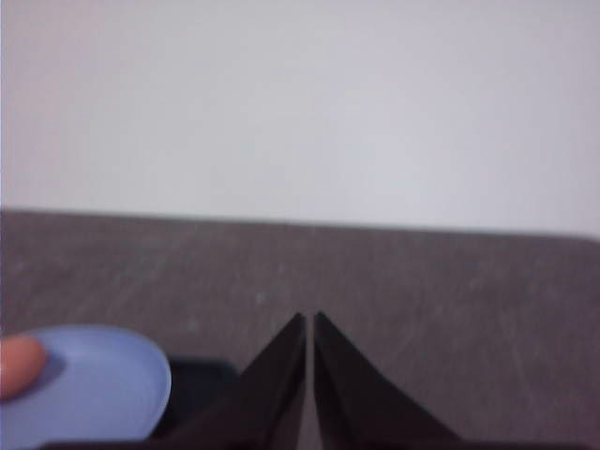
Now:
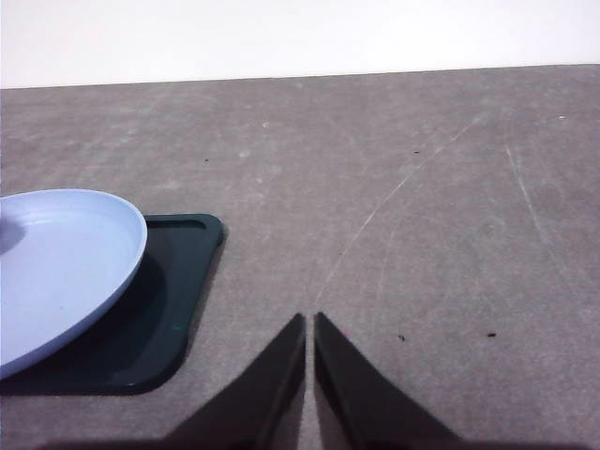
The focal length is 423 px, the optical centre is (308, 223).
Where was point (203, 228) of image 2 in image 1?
[219, 377]
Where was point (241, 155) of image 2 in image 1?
[257, 298]
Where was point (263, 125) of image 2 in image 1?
[279, 269]
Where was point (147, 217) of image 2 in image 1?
[170, 358]
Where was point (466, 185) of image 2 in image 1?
[464, 351]
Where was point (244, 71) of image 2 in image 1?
[265, 215]
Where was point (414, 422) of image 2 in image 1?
on the gripper
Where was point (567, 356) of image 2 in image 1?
out of view
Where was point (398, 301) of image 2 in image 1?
out of view
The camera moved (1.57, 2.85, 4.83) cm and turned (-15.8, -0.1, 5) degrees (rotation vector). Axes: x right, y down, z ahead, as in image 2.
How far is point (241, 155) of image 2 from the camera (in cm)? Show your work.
Match in image 1: (257, 298)
Lens distortion: small
Corrected for the turn = (257, 298) rotated by (15.8, 0.1, -5) degrees = (260, 185)
Disparity in y = 185 - 155 = 30 px
Pixels from centre = 185 - 223 = -38 px
Depth = (focal length × move down - pixels from centre × move ahead) / disparity = (423 × 2.85 - (-38) × 4.83) / 30 = (1205.55 - (-183.54)) / 30 = 1389.09 / 30 = 46.3 cm
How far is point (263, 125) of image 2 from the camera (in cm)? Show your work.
Match in image 1: (279, 269)
Lens distortion: small
Corrected for the turn = (279, 269) rotated by (15.8, 0.1, -5) degrees = (279, 154)
Disparity in y = 154 - 125 = 29 px
Pixels from centre = 154 - 223 = -69 px
Depth = (focal length × move down - pixels from centre × move ahead) / disparity = (423 × 2.85 - (-69) × 4.83) / 29 = (1205.55 - (-333.27)) / 29 = 1538.82 / 29 = 53.1 cm
